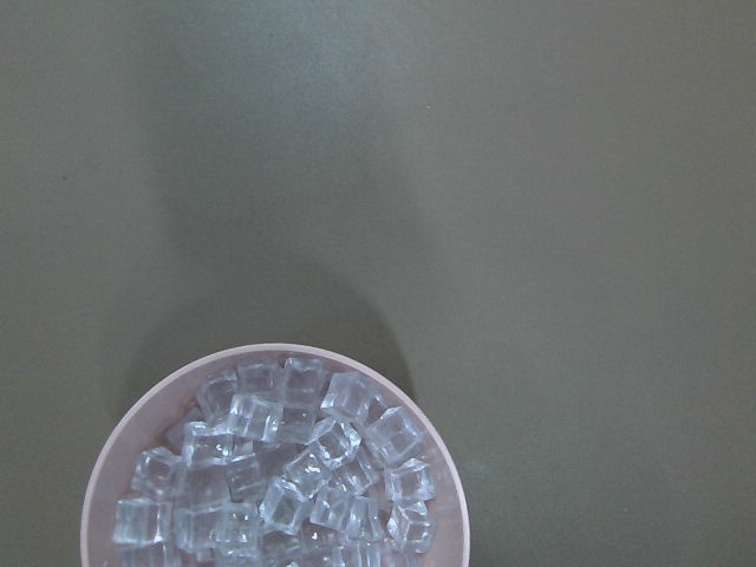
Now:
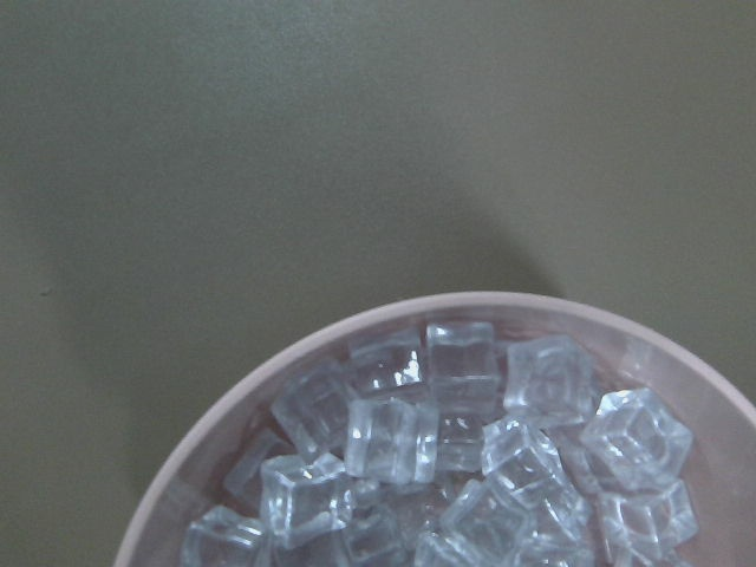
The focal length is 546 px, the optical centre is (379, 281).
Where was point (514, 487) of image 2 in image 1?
[329, 457]
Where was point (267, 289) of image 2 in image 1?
[215, 325]
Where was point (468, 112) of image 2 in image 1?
[351, 228]
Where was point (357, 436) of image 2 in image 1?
[234, 413]
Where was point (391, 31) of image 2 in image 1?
[309, 174]
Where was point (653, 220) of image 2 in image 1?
[464, 306]
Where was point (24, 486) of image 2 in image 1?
[55, 429]
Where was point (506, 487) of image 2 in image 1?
[322, 453]
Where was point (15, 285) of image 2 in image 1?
[66, 306]
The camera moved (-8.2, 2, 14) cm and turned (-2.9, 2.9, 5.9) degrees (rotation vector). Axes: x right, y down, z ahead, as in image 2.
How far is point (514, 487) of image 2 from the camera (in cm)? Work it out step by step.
Match in image 1: (329, 457)
Lens distortion: small
Without the rotation = (329, 457) rotated by (2.9, -2.9, -5.9) degrees = (319, 433)
Disparity in x = 319 − 514 = -195 px
Pixels from centre = 319 − 379 = -60 px
Depth = (focal length × move right − pixels from centre × move ahead) / disparity = (546 × (-8.2) − (-60) × 14) / (-195) = (-4477.2 − (-840)) / (-195) = -3637.2 / (-195) = 18.7 cm
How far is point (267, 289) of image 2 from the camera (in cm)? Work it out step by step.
Match in image 1: (215, 325)
Lens distortion: small
Without the rotation = (215, 325) rotated by (2.9, -2.9, -5.9) degrees = (189, 316)
Disparity in x = 189 − 267 = -78 px
Pixels from centre = 189 − 379 = -190 px
Depth = (focal length × move right − pixels from centre × move ahead) / disparity = (546 × (-8.2) − (-190) × 14) / (-78) = (-4477.2 − (-2660)) / (-78) = -1817.2 / (-78) = 23.3 cm
